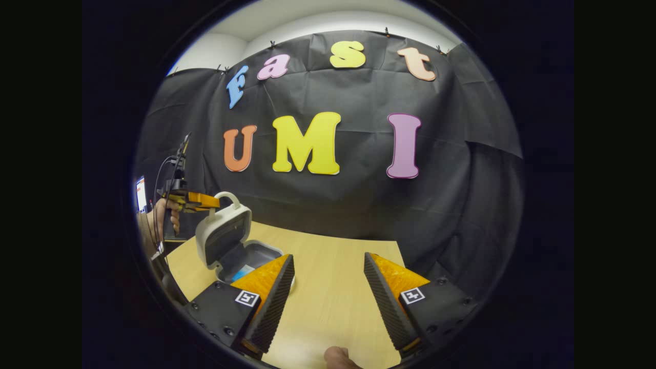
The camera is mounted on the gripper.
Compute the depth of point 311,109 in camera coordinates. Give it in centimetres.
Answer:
67.6 centimetres from the camera.
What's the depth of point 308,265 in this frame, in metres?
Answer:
Its depth is about 0.645 metres.
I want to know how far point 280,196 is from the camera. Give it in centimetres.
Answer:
Close to 84.3 centimetres.
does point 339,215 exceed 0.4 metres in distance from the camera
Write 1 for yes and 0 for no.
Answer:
1
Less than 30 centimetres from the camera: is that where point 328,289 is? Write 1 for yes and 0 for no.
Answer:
0
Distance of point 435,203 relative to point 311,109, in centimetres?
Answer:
Close to 76.9 centimetres.
